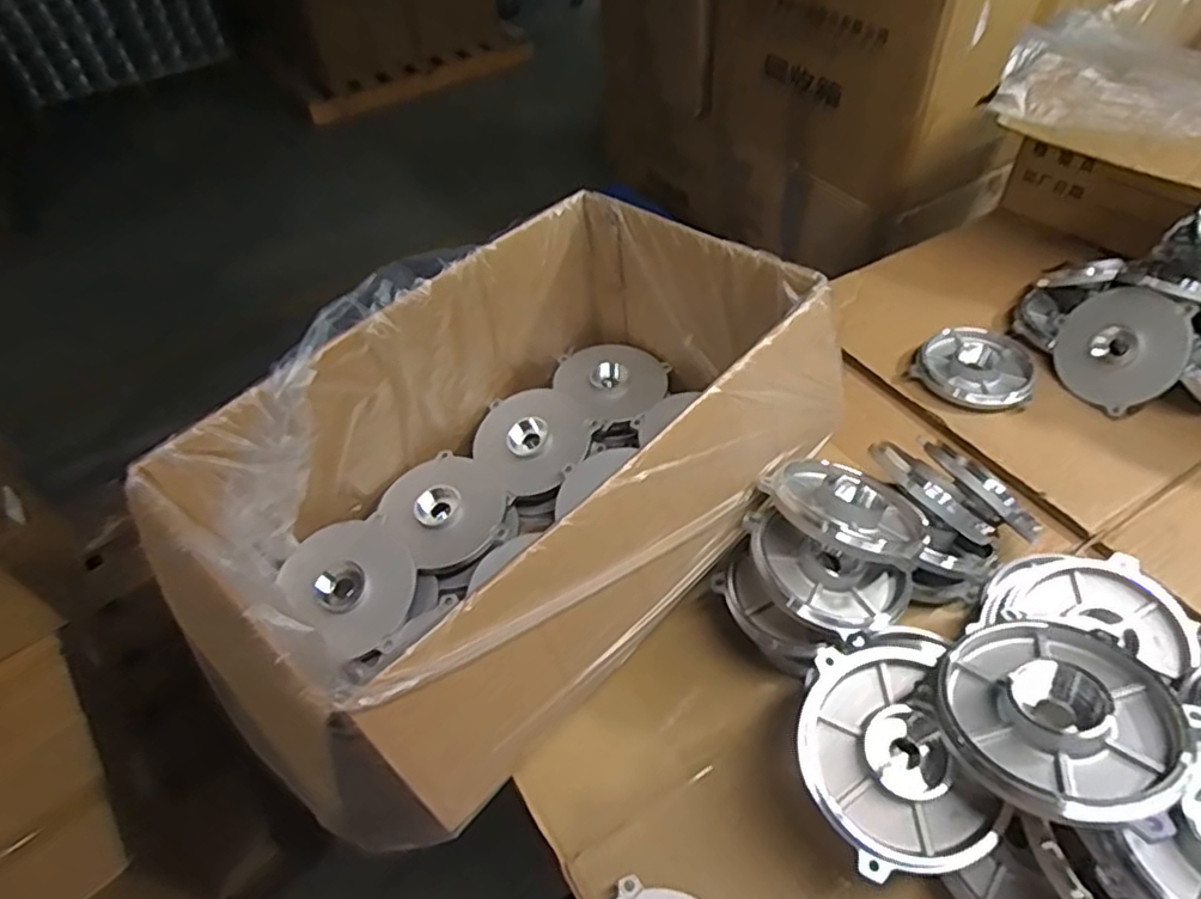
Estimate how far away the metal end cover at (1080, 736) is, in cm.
37.4
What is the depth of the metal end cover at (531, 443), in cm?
66.0
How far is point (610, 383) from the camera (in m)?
0.701
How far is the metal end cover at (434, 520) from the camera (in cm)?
61.4
